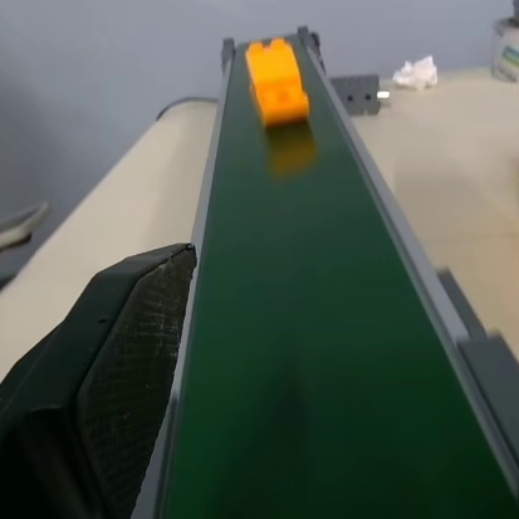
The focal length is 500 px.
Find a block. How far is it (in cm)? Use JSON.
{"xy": [277, 82], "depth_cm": 32.8}
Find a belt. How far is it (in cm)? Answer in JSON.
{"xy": [305, 318], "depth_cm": 15.9}
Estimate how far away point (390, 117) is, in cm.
53.5
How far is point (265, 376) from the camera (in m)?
0.139
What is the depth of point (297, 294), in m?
0.170
